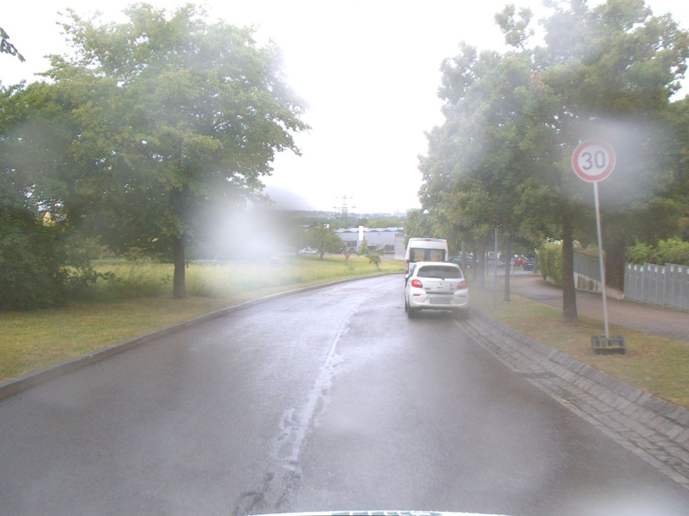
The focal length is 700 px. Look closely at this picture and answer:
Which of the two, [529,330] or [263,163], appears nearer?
[529,330]

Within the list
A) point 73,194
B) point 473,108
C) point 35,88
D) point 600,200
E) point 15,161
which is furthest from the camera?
point 35,88

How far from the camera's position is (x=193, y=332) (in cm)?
1431

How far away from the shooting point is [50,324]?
13.9 meters

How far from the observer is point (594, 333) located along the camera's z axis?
11.8 metres

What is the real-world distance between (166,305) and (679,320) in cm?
1304

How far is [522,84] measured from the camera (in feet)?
40.1

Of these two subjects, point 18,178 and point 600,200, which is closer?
point 600,200

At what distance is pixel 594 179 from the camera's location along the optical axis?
9999 millimetres

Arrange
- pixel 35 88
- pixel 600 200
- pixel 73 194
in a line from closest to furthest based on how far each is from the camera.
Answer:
pixel 600 200 → pixel 73 194 → pixel 35 88

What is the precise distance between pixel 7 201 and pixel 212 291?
807 cm

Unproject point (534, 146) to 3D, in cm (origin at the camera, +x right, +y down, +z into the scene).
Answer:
(281, -157, 1026)

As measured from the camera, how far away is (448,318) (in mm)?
18465

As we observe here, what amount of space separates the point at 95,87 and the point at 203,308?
6.14 metres

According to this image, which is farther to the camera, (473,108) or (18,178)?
(18,178)

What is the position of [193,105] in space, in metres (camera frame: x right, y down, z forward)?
(-3.59, -3.46, 16.58)

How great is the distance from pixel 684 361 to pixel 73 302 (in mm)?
13982

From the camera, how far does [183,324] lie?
576 inches

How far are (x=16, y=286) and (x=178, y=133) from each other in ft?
15.7

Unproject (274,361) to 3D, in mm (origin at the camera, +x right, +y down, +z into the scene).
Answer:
(-1046, 1475, 10426)

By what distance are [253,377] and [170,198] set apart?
32.2 feet

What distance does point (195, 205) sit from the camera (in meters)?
19.4

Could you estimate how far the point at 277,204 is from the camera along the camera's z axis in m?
24.0
